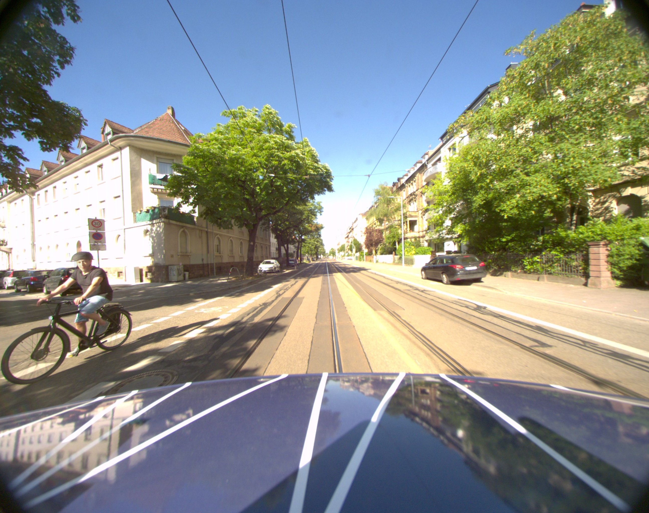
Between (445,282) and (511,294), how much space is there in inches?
115

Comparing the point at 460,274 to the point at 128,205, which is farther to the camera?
the point at 128,205

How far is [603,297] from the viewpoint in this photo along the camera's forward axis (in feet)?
24.8

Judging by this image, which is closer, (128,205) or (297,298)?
(297,298)

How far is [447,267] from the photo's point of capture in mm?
11477

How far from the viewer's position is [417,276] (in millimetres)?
18110

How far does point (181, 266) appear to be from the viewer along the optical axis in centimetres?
1536

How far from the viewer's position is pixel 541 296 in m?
8.49

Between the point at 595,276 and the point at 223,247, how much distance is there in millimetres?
24953

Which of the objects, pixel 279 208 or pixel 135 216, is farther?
pixel 135 216

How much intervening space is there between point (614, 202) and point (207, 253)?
27065mm

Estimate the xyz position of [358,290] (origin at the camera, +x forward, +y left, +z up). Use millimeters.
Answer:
(11260, -1641, -1569)

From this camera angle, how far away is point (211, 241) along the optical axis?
67.6ft

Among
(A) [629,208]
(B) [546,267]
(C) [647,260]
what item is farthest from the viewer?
(A) [629,208]

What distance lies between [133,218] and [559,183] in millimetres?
24456

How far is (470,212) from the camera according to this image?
42.9 feet

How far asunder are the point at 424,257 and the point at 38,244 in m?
44.1

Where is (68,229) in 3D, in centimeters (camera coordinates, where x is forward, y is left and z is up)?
(2159, 2435, 280)

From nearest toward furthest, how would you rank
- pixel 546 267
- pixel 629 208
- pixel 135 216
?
pixel 546 267
pixel 629 208
pixel 135 216

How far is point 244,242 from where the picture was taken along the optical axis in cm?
2857

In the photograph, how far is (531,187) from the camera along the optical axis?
28.9 ft

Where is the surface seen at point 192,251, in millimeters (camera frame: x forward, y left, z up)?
(17605, 10321, 619)

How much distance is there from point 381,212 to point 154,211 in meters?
29.3
